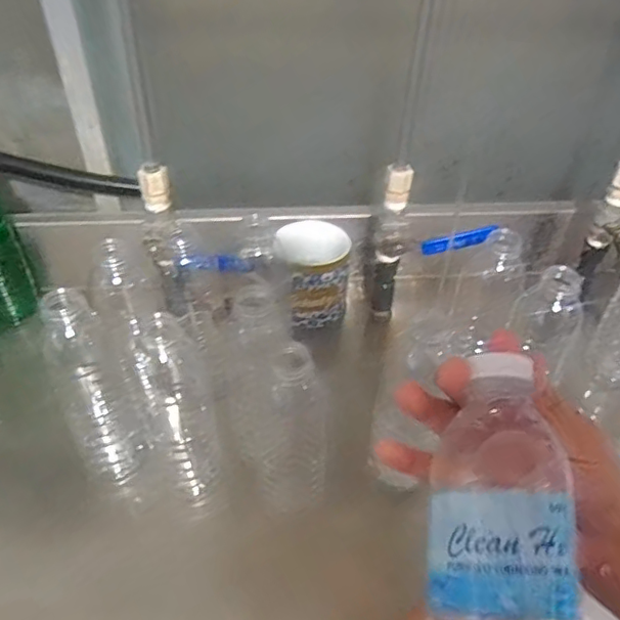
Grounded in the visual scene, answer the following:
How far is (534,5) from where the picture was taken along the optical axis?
2.742ft

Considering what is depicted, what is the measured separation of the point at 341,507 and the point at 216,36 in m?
0.610

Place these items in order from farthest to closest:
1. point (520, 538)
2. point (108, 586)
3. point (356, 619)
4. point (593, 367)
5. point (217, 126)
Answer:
1. point (217, 126)
2. point (593, 367)
3. point (108, 586)
4. point (356, 619)
5. point (520, 538)

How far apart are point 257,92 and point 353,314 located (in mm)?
327

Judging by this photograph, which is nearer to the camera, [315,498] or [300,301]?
[315,498]

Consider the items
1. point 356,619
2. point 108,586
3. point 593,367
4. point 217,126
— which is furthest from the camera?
point 217,126

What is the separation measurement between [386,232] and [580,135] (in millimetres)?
392

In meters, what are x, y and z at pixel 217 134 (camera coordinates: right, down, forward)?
(-0.125, -0.237, 0.803)

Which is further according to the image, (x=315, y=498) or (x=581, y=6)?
(x=581, y=6)

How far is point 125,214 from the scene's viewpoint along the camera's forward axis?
2.596 ft

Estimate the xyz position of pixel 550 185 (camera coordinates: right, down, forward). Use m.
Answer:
(0.352, -0.182, 0.858)

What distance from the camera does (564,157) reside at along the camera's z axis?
2.766ft

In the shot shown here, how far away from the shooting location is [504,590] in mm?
222

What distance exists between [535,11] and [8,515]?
3.008ft

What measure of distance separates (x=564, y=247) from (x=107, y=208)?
1.969 feet

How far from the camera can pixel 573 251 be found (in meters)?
0.774

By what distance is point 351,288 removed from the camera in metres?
0.780

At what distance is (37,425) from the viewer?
65.3 centimetres

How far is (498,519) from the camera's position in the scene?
0.758 ft

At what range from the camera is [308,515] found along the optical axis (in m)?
0.522

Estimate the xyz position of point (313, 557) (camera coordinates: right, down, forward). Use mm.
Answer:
(3, 213, 509)

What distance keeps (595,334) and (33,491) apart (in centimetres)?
62.9

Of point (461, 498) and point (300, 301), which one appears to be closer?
point (461, 498)
